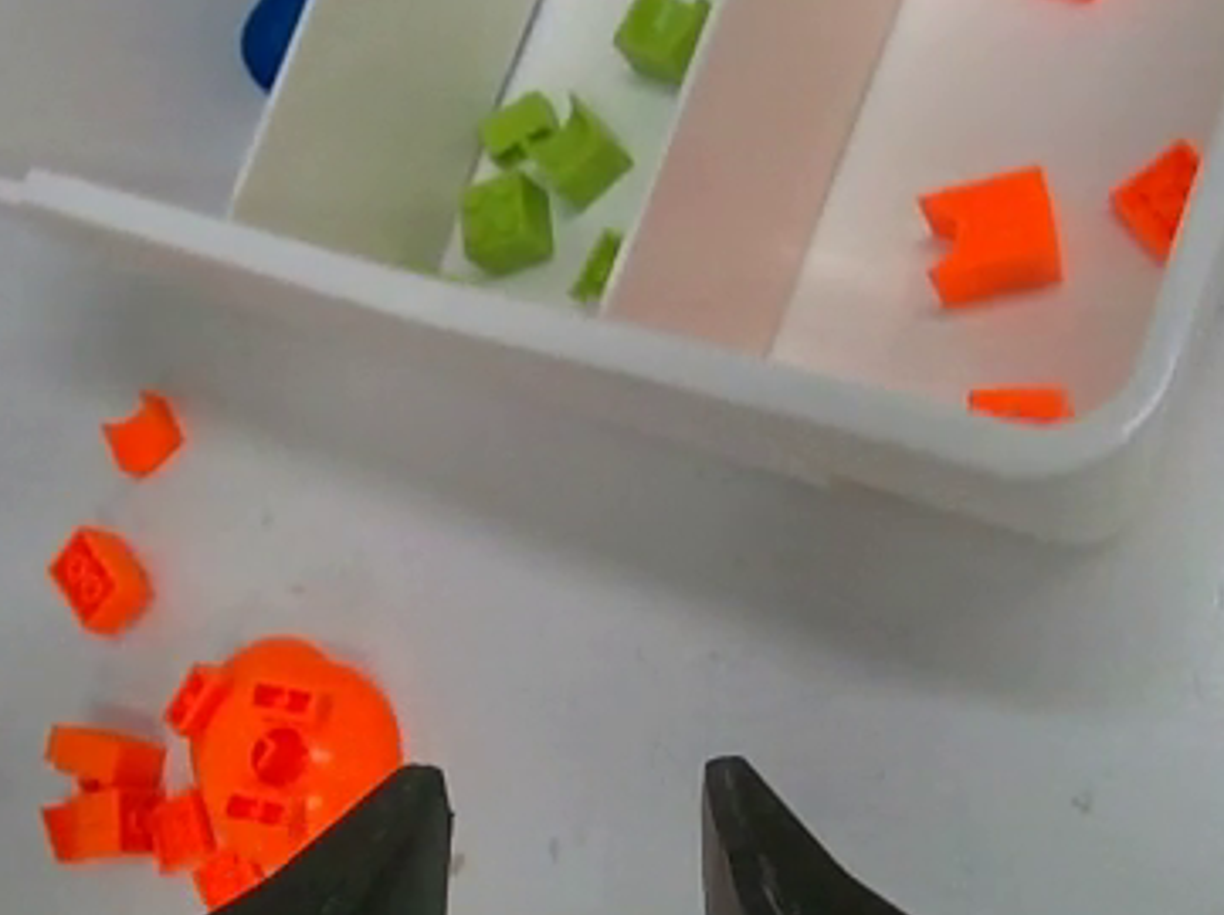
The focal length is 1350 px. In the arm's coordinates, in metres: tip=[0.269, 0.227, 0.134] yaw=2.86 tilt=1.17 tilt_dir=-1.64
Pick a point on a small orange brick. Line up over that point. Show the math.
Small orange brick: at (1151, 198)
Where the gripper would land: (872, 853)
Offset right in the picture ≈ 0.062 m
Offset up in the picture ≈ 0.111 m
Picture right, in the arm's axes = (cos(yaw), sin(yaw)) = (cos(2.86), sin(2.86)) = (-0.961, 0.278)
Picture up, in the arm's axes = (-sin(yaw), cos(yaw)) = (-0.278, -0.961)
Move = offset right × picture right + offset up × picture up = 0.062 × (-0.961, 0.278) + 0.111 × (-0.278, -0.961) = (-0.090, -0.089) m
Target = tip + move = (0.269, 0.227) + (-0.090, -0.089) = (0.179, 0.138) m
Distance to move = √((-0.090)² + (-0.089)²) = 0.127 m
Lined up already (within 0.02 m)? 0.127 ≥ 0.02, so no
